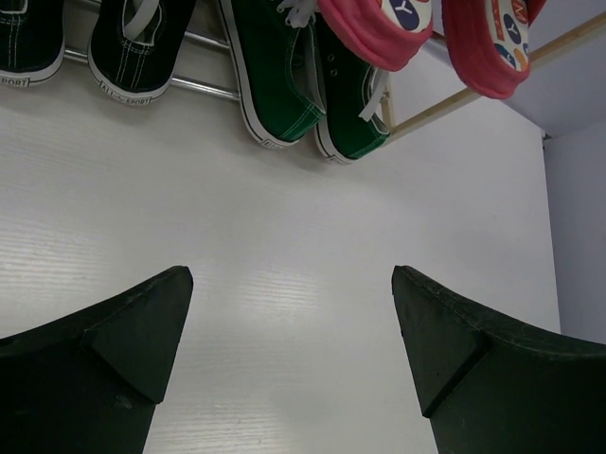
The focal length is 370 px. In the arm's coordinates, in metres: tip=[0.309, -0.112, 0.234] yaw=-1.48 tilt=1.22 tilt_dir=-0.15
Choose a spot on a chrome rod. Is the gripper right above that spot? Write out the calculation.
Chrome rod: pixel (79, 56)
Going straight down, the gripper lands at: (164, 305)
Offset right in the image ≈ -0.095 m
Offset up in the image ≈ 0.199 m
Image right, in the arm's axes = (cos(yaw), sin(yaw)) = (cos(-1.48), sin(-1.48)) = (0.091, -0.996)
Image up, in the arm's axes = (-sin(yaw), cos(yaw)) = (0.996, 0.091)
Move = offset right * image right + offset up * image up = -0.095 * (0.091, -0.996) + 0.199 * (0.996, 0.091) = (0.190, 0.113) m
Target = tip + move = (0.309, -0.112) + (0.190, 0.113) = (0.499, 0.001) m
Distance to move = sqrt(0.190^2 + 0.113^2) = 0.221 m
Lined up (within 0.02 m)? 0.221 >= 0.02, so no
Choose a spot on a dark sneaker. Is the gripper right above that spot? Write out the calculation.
Dark sneaker: pixel (137, 33)
Going straight down, the gripper lands at: (164, 305)
Offset right in the image ≈ -0.060 m
Offset up in the image ≈ 0.183 m
Image right, in the arm's axes = (cos(yaw), sin(yaw)) = (cos(-1.48), sin(-1.48)) = (0.091, -0.996)
Image up, in the arm's axes = (-sin(yaw), cos(yaw)) = (0.996, 0.091)
Move = offset right * image right + offset up * image up = -0.060 * (0.091, -0.996) + 0.183 * (0.996, 0.091) = (0.177, 0.076) m
Target = tip + move = (0.309, -0.112) + (0.177, 0.076) = (0.486, -0.036) m
Distance to move = sqrt(0.177^2 + 0.076^2) = 0.193 m
Lined up (within 0.02 m)? 0.193 >= 0.02, so no
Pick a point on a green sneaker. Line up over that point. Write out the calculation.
Green sneaker: pixel (280, 113)
Going straight down, the gripper lands at: (164, 305)
Offset right in the image ≈ 0.071 m
Offset up in the image ≈ 0.176 m
Image right, in the arm's axes = (cos(yaw), sin(yaw)) = (cos(-1.48), sin(-1.48)) = (0.091, -0.996)
Image up, in the arm's axes = (-sin(yaw), cos(yaw)) = (0.996, 0.091)
Move = offset right * image right + offset up * image up = 0.071 * (0.091, -0.996) + 0.176 * (0.996, 0.091) = (0.182, -0.055) m
Target = tip + move = (0.309, -0.112) + (0.182, -0.055) = (0.491, -0.167) m
Distance to move = sqrt(0.182^2 + (-0.055)^2) = 0.190 m
Lined up to begin with (within 0.02 m)? 0.190 >= 0.02, so no
